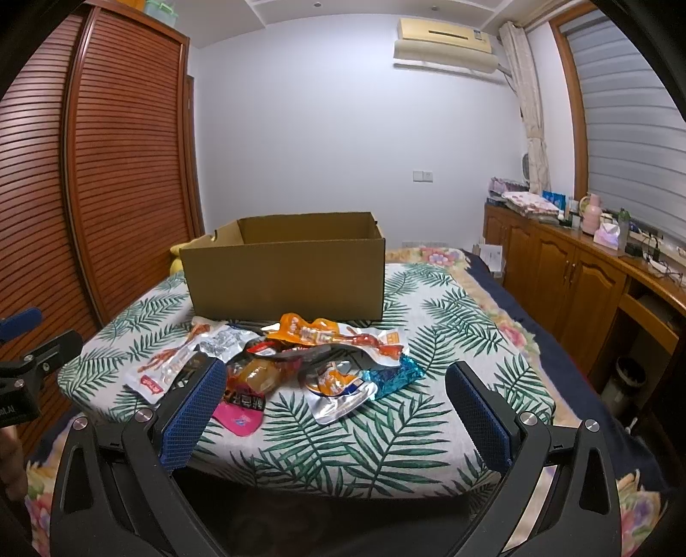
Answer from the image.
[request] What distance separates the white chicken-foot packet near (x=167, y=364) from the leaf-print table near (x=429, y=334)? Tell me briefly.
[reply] From the white chicken-foot packet near (x=167, y=364) to the leaf-print table near (x=429, y=334) it is 34.6 centimetres.
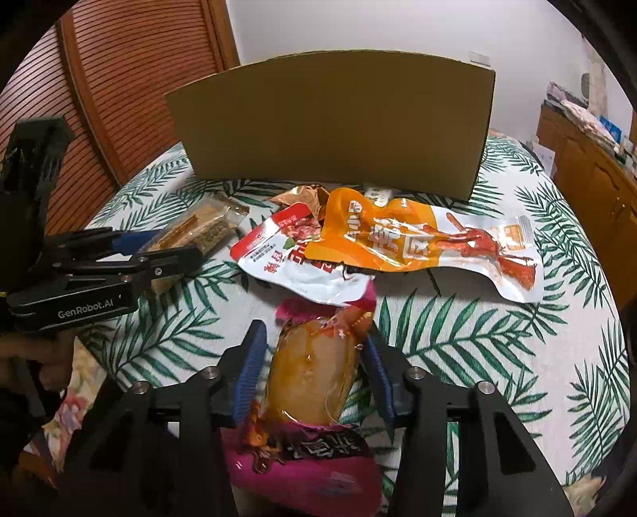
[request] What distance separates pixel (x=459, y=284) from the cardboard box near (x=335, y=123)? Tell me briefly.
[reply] From pixel (x=459, y=284) to the cardboard box near (x=335, y=123) it is 15.2 centimetres.
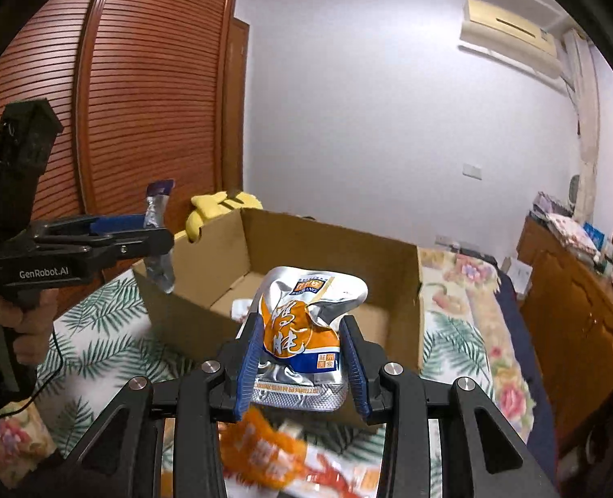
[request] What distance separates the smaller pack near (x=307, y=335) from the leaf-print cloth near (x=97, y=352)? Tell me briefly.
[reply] From the smaller pack near (x=307, y=335) to the leaf-print cloth near (x=97, y=352) it is 34.7 centimetres.
